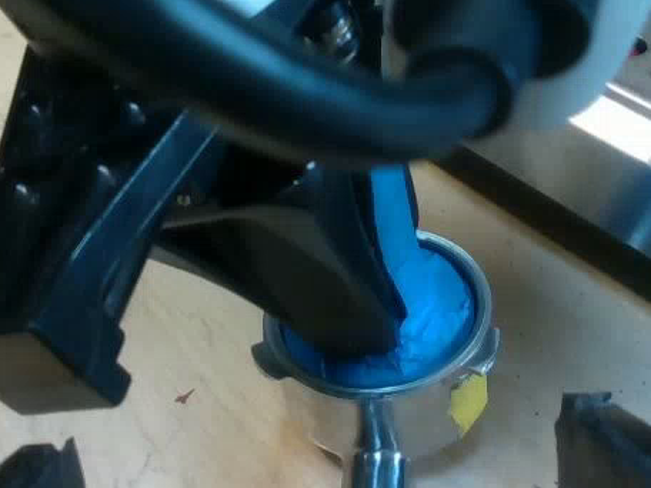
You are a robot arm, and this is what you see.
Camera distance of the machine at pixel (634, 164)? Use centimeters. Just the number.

24.1

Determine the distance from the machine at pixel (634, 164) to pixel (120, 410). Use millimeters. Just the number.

161

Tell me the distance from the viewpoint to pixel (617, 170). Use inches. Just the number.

9.7

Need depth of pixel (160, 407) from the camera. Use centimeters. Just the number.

25.5

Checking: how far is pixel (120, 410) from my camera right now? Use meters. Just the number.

0.255

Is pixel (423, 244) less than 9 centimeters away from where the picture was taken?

No

